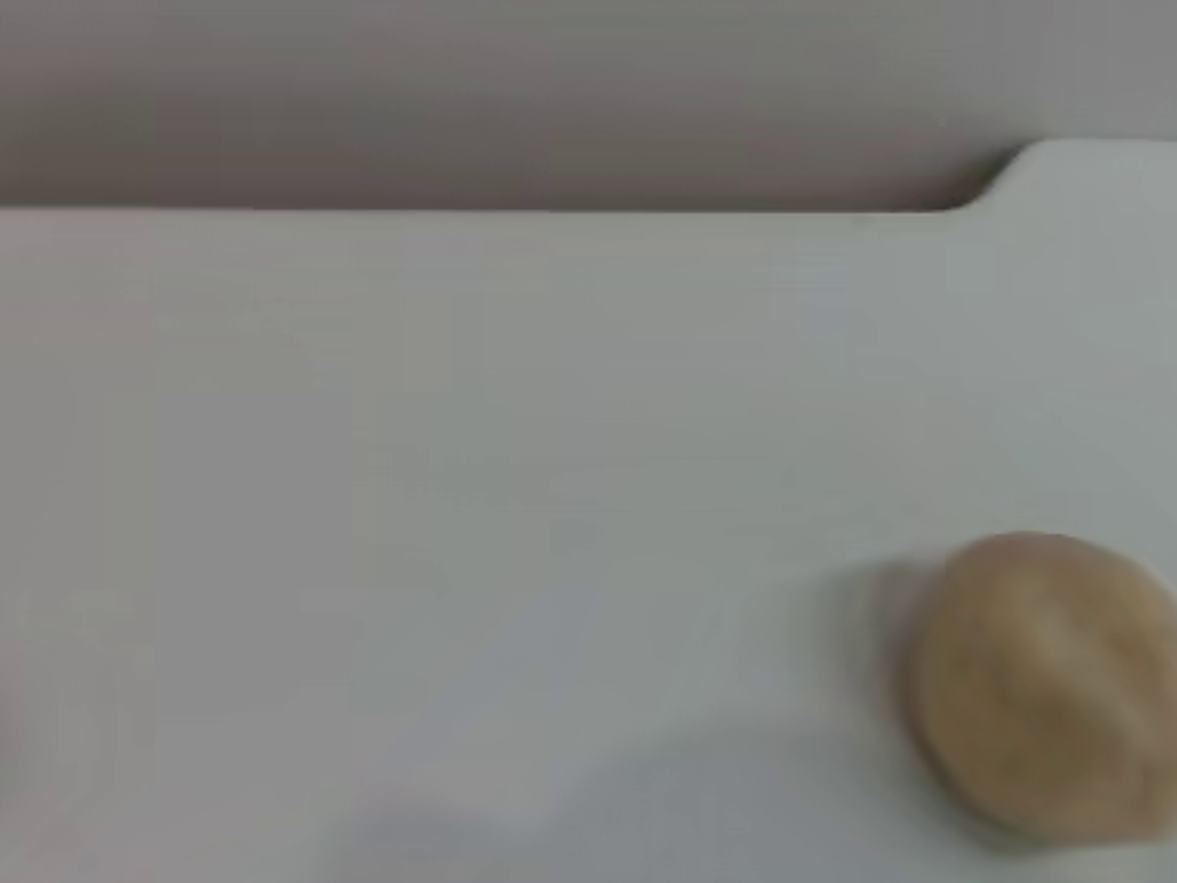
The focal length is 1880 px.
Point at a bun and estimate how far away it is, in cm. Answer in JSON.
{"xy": [1058, 683], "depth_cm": 35.5}
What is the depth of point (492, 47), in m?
0.380
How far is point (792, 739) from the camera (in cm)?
35.8
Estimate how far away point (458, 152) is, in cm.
40.5
